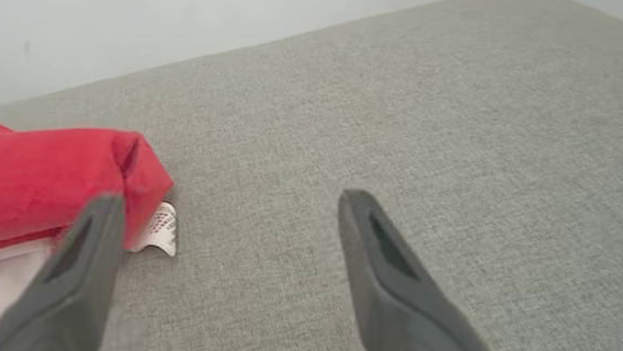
1. Guess how far the surface at (343,70) is from the lens. Give it in meters.
Its depth is about 0.372m.
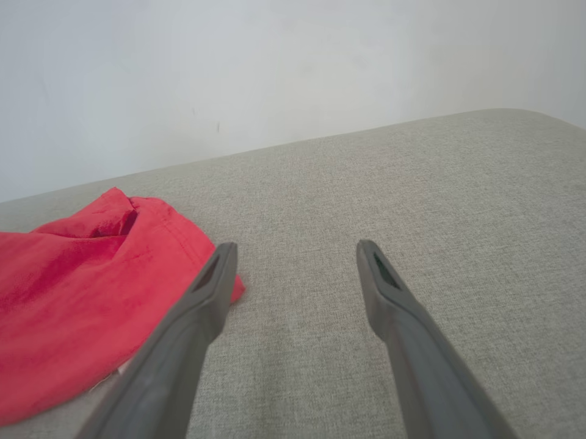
2. Guess how far the surface at (80,319) is from the lens. Give it in meters.
Its depth is about 0.208m.
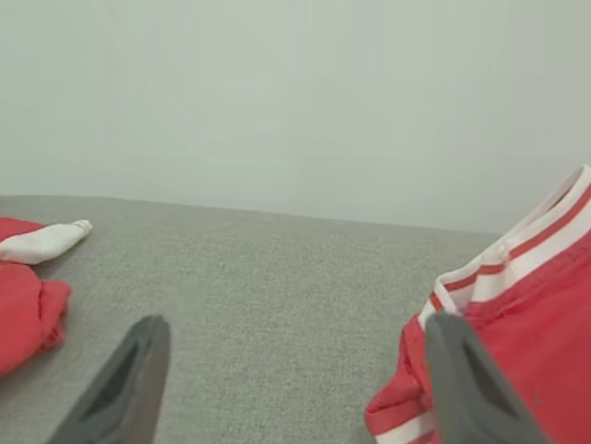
3. Guess how far the surface at (362,382) is from the lens. Give it in meters.
Its depth is about 0.288m.
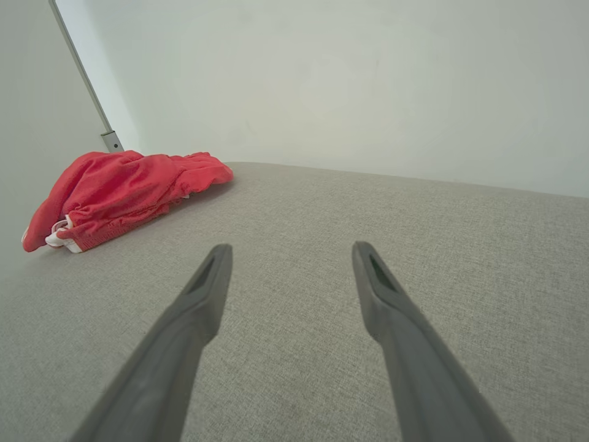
4. Guess how far the surface at (501,268) is from the lens. Give it in meters.
Its depth is about 0.213m.
